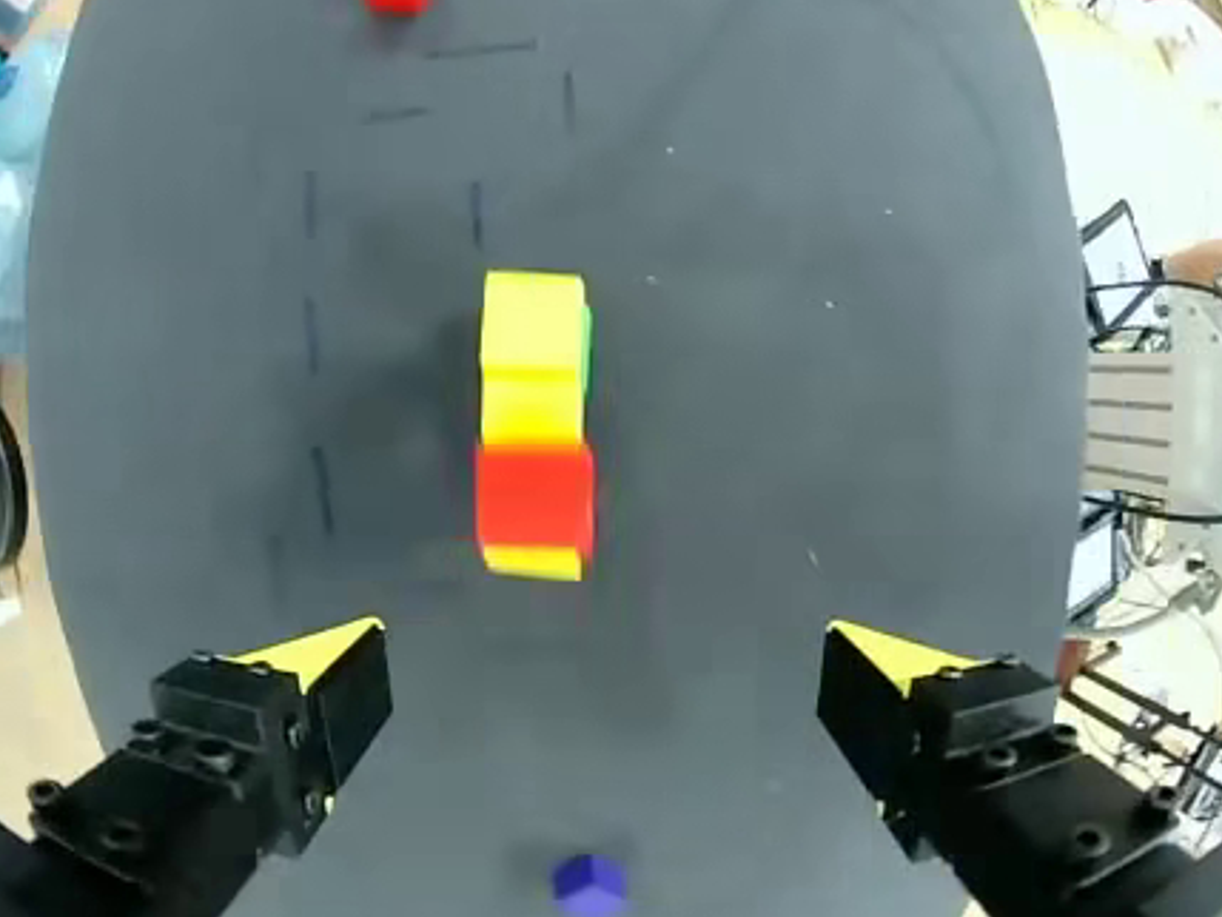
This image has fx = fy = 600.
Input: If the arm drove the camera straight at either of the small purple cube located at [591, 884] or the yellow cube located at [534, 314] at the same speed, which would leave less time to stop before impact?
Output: The yellow cube
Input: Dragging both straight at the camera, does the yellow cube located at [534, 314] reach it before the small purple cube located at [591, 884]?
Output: Yes
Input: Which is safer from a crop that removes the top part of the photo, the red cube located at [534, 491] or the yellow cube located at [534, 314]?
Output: The red cube
